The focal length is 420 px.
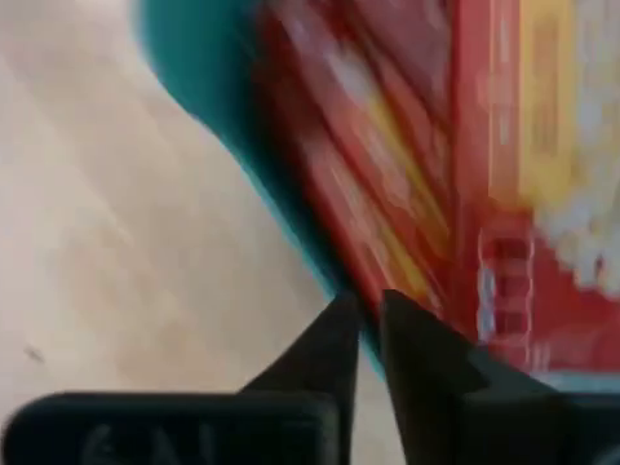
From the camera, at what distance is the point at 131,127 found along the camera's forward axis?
0.751 ft

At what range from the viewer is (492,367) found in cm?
6.4

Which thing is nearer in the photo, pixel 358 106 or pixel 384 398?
pixel 358 106

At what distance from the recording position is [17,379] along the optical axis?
234 millimetres

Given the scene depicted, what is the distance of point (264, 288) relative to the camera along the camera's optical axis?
0.757 feet

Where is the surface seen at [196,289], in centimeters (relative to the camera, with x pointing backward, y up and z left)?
(-23.1, -3.1, 6.2)

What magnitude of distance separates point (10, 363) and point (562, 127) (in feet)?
0.928

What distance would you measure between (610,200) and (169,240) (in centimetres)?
19.9

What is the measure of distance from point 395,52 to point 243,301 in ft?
0.497

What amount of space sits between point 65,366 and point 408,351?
22.3cm

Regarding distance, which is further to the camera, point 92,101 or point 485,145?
point 92,101

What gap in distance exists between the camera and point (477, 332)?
0.134 meters

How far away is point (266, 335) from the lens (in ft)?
0.760

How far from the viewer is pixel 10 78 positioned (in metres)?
0.229

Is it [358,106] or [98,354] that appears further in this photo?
[98,354]

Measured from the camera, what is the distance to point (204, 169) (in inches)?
9.02

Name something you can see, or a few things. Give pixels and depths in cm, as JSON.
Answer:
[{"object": "bags", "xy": [581, 194], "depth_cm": 12.0}]

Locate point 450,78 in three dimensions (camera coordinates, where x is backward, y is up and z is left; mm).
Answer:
(-124, 46, -42)
